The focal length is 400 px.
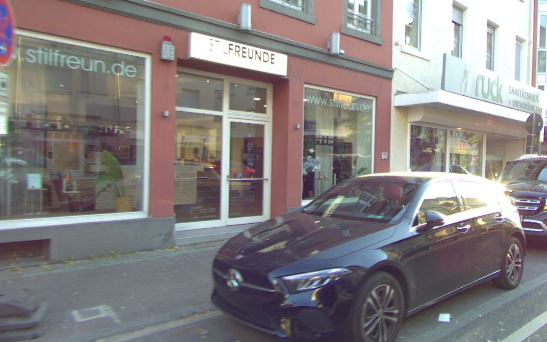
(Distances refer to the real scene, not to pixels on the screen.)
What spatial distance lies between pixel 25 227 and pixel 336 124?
7840 mm

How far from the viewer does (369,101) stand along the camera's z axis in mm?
10370

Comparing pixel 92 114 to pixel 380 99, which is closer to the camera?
pixel 380 99

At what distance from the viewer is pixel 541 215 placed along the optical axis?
6.62 m

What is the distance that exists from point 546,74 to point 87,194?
689 inches

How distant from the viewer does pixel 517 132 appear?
46.3ft

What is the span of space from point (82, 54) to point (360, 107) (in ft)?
21.2

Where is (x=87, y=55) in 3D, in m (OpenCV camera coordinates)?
(-2.94, -1.77, 6.51)

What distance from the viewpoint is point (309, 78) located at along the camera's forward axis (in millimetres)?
8415

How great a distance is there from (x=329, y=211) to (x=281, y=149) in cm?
402

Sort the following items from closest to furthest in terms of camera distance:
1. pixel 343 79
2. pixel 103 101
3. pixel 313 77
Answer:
pixel 313 77, pixel 343 79, pixel 103 101

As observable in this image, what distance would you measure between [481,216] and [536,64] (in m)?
15.2

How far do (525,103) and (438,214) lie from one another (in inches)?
408

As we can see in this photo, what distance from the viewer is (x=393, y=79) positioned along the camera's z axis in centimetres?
1019

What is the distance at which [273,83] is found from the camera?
27.9 ft

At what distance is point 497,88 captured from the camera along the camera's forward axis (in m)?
11.2

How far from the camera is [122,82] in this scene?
9.10 m

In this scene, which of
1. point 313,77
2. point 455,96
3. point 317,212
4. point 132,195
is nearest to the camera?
point 317,212

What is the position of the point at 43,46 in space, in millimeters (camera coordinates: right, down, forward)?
(-3230, -1698, 5797)

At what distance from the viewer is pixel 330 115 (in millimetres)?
10196

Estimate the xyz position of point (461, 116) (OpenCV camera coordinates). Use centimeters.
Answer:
(553, -156, 1141)

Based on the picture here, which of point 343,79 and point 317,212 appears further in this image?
point 343,79

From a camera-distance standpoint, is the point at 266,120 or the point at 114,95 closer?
the point at 266,120
